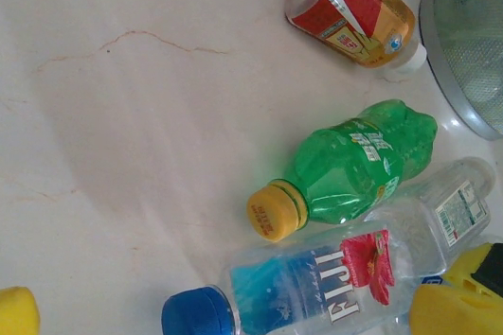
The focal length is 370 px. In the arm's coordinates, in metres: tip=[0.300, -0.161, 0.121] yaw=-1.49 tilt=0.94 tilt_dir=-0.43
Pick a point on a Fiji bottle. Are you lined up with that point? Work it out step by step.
Fiji bottle: at (311, 295)
Going straight down, the gripper lands at: (101, 301)
Error right in the picture ≈ 0.082 m
Error up in the picture ≈ 0.001 m
Picture right, in the arm's axes = (cos(yaw), sin(yaw)) = (cos(-1.49), sin(-1.49)) = (0.081, -0.997)
Picture up, in the arm's axes = (-sin(yaw), cos(yaw)) = (0.997, 0.081)
Move = error right × picture right + error up × picture up = 0.082 × (0.081, -0.997) + 0.001 × (0.997, 0.081) = (0.008, -0.082) m
Goal = tip + move = (0.300, -0.161) + (0.008, -0.082) = (0.308, -0.243) m
Distance to move = √(0.008² + (-0.082)²) = 0.082 m
Lined up (within 0.02 m)? 0.082 ≥ 0.02, so no
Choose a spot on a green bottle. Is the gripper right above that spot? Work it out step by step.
Green bottle: at (358, 163)
Going straight down, the gripper lands at: (101, 301)
Error right in the picture ≈ 0.125 m
Error up in the picture ≈ 0.074 m
Picture right, in the arm's axes = (cos(yaw), sin(yaw)) = (cos(-1.49), sin(-1.49)) = (0.081, -0.997)
Picture up, in the arm's axes = (-sin(yaw), cos(yaw)) = (0.997, 0.081)
Move = error right × picture right + error up × picture up = 0.125 × (0.081, -0.997) + 0.074 × (0.997, 0.081) = (0.084, -0.119) m
Goal = tip + move = (0.300, -0.161) + (0.084, -0.119) = (0.384, -0.280) m
Distance to move = √(0.084² + (-0.119)²) = 0.146 m
Lined up (within 0.02 m)? 0.146 ≥ 0.02, so no
